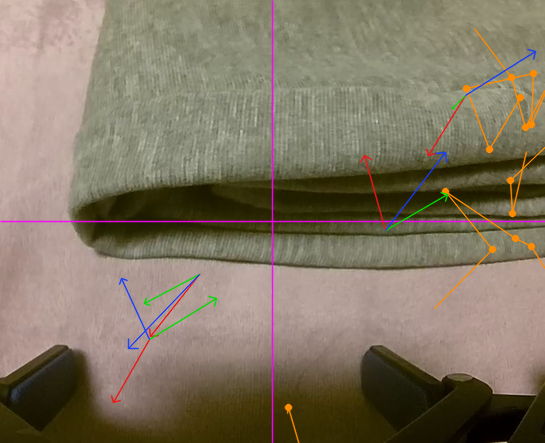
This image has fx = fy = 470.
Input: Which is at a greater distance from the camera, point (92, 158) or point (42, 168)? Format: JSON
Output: {"result": "point (42, 168)"}
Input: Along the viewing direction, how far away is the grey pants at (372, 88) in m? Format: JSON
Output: {"result_m": 0.14}
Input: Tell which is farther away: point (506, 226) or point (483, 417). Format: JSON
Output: {"result": "point (506, 226)"}
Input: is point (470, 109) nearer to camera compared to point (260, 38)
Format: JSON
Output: {"result": true}
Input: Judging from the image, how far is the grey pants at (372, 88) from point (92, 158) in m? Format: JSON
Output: {"result_m": 0.09}
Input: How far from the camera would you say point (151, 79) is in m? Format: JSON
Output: {"result_m": 0.15}
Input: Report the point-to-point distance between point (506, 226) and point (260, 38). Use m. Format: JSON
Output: {"result_m": 0.13}
